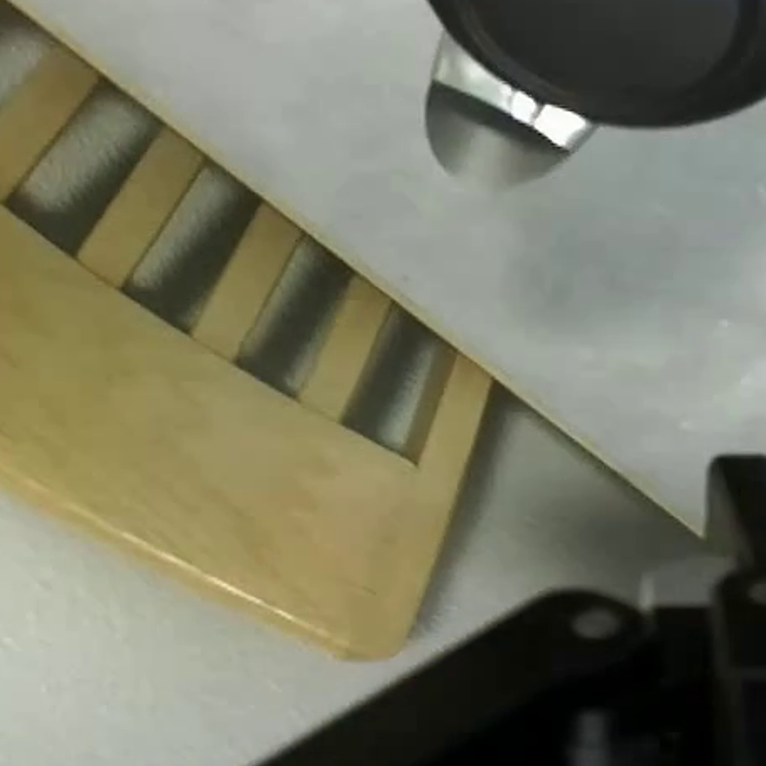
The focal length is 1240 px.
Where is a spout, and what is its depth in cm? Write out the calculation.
Location: (495, 125)
Opposite edges: (428, 91), (553, 168)
Apparent size = sqrt((553 - 428)**2 + (168 - 91)**2) = 147 px
Real size ~ 3.4 cm
Depth = focal length * real size / apparent size = 1240 * 3.4 / 147 = 28.7 cm
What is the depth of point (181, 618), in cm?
62.3
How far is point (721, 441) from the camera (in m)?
0.676
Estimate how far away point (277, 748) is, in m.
0.632
